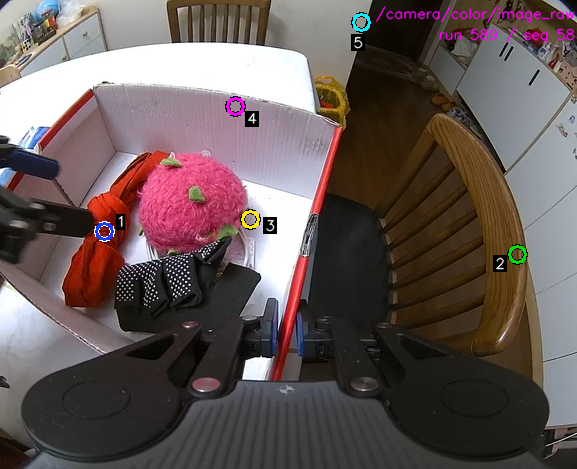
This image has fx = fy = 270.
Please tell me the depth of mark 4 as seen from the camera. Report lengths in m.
About 0.212 m.
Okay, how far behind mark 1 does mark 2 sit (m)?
About 0.060 m.
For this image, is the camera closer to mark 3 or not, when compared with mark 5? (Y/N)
Y.
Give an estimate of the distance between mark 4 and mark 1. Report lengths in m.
About 0.162 m.
